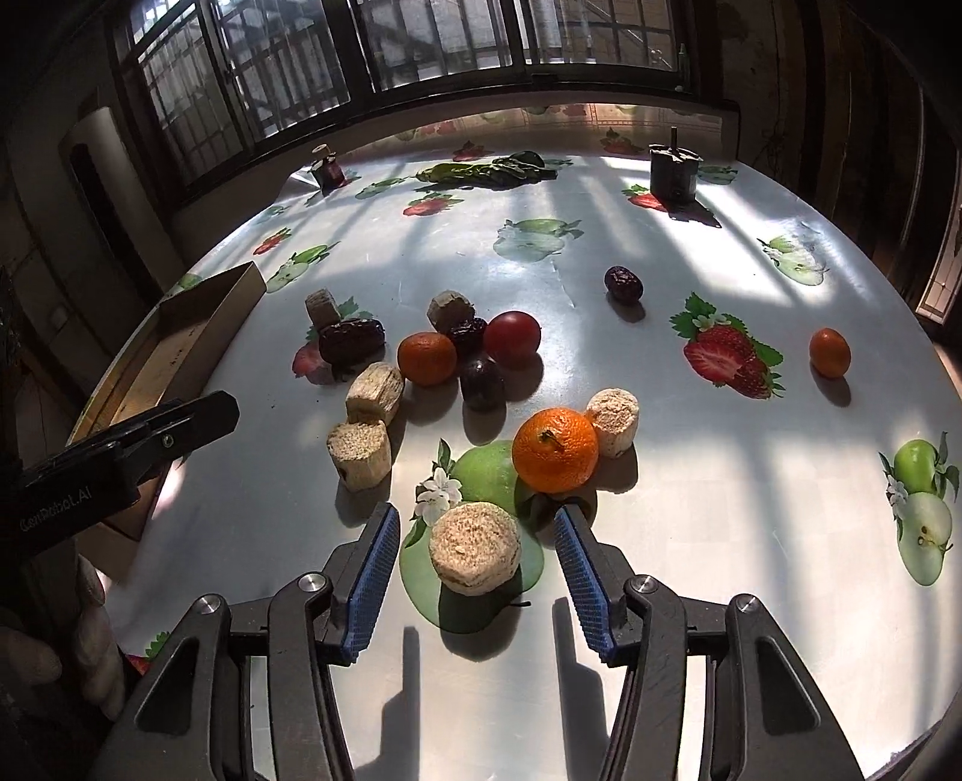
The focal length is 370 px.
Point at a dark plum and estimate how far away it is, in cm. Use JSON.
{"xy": [482, 378], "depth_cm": 17.6}
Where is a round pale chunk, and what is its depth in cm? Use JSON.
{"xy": [474, 555], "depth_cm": 11.4}
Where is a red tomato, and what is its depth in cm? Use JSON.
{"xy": [511, 339], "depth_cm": 18.5}
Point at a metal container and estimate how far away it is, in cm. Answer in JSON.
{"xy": [673, 171], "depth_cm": 29.1}
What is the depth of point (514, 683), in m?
0.108
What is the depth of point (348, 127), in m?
0.998
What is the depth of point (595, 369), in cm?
19.0
